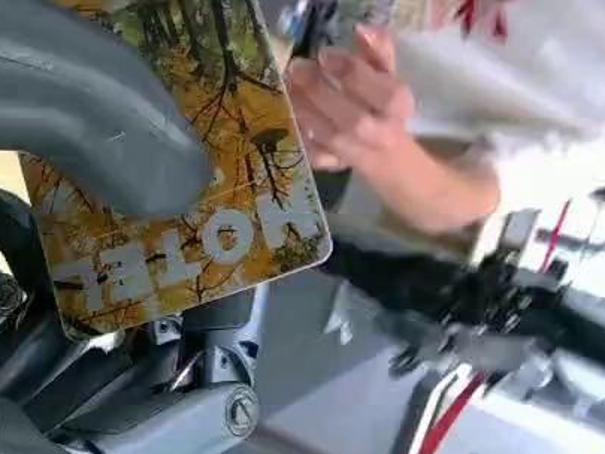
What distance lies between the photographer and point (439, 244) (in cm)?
253.4

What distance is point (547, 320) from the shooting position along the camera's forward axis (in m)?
1.918

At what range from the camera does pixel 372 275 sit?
90.41 inches

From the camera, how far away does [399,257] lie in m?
2.333

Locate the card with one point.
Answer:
(233, 105)

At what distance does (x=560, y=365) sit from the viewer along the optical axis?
1760 mm

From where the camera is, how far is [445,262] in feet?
7.284
